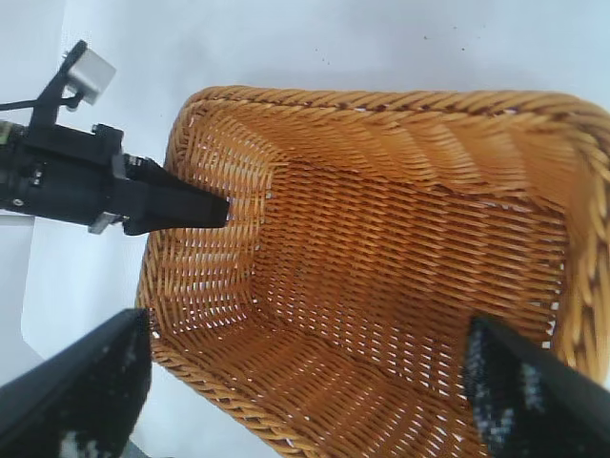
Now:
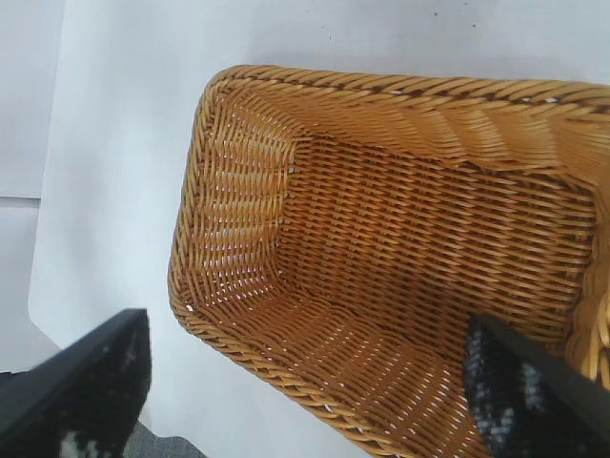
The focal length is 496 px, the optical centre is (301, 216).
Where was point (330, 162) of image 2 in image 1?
[306, 187]
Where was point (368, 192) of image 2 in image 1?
[343, 217]
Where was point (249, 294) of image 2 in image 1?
[220, 323]
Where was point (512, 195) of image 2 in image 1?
[484, 218]
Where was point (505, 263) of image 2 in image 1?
[478, 290]
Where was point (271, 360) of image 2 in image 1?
[234, 390]
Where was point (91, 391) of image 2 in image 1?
on the gripper
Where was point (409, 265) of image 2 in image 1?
[383, 293]
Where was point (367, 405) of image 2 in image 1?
[331, 440]
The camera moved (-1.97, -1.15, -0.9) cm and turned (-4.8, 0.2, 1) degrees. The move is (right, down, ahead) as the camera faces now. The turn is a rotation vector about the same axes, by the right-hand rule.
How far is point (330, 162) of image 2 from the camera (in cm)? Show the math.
Match in image 1: (306, 187)
Lens distortion: small
Corrected for the turn = (306, 187) rotated by (4.8, -0.2, -1) degrees = (303, 145)
Parallax in x = 303 − 330 = -27 px
Pixels from centre = 303 − 301 = 2 px
Depth = (focal length × move right − pixels from centre × move ahead) ÷ parallax = (496 × (-1.97) − 2 × (-0.9)) ÷ (-27) = (-977.12 − (-1.8)) ÷ (-27) = -975.32 ÷ (-27) = 36.1 cm
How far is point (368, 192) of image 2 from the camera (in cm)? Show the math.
Match in image 1: (343, 217)
Lens distortion: small
Corrected for the turn = (343, 217) rotated by (4.8, -0.2, -1) degrees = (341, 175)
Parallax in x = 341 − 368 = -27 px
Pixels from centre = 341 − 301 = 40 px
Depth = (focal length × move right − pixels from centre × move ahead) ÷ parallax = (496 × (-1.97) − 40 × (-0.9)) ÷ (-27) = (-977.12 − (-36)) ÷ (-27) = -941.12 ÷ (-27) = 34.9 cm
